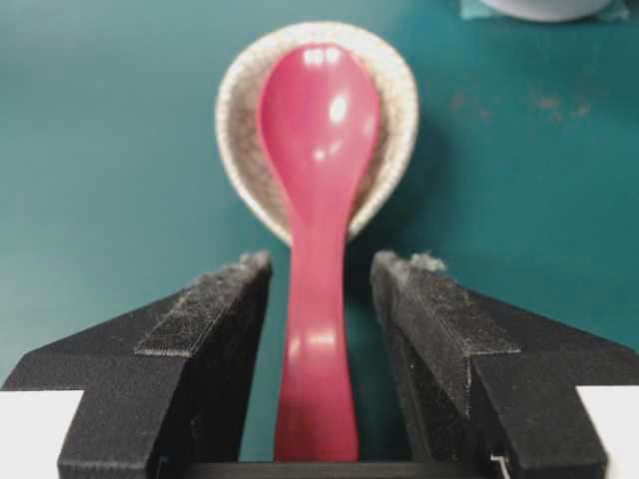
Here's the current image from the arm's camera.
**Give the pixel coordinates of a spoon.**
(318, 200)

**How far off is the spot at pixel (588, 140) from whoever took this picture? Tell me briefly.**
211 mm or so.

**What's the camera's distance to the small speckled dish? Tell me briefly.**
It's about 184 mm away.

